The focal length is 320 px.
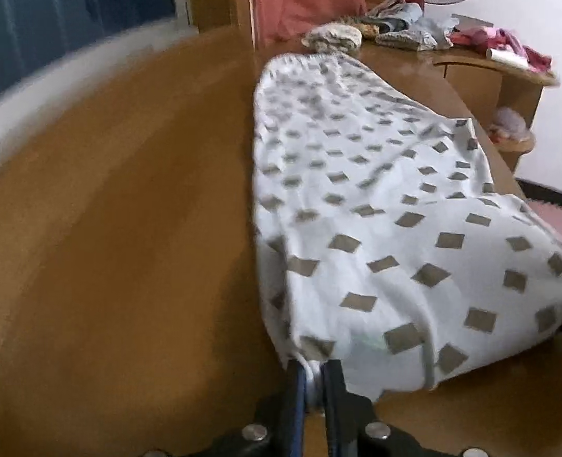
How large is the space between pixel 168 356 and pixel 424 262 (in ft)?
0.482

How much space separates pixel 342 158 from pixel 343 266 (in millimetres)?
139

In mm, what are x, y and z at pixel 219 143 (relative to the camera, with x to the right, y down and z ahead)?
(-65, -90, 323)

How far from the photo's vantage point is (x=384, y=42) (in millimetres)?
770

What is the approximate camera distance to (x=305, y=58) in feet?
1.652

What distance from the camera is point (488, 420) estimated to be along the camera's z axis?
0.110 meters

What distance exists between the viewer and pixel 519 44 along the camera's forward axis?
808 millimetres

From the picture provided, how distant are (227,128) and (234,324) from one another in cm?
24.6

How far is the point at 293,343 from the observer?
0.426ft

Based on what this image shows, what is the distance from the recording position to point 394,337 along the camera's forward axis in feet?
0.421

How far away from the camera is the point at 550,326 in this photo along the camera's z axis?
0.389 feet

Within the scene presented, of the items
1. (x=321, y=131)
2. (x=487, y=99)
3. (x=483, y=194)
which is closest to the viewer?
(x=483, y=194)

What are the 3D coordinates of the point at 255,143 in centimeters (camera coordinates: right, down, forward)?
(-2.6, -8.4, 30.5)

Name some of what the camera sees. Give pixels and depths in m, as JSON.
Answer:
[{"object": "garment", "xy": [387, 218], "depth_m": 0.185}, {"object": "table", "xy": [76, 260], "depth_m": 0.220}]

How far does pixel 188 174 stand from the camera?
285mm

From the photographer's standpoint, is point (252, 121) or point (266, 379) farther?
point (252, 121)

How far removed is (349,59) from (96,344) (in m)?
0.539

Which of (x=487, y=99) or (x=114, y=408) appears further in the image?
(x=487, y=99)
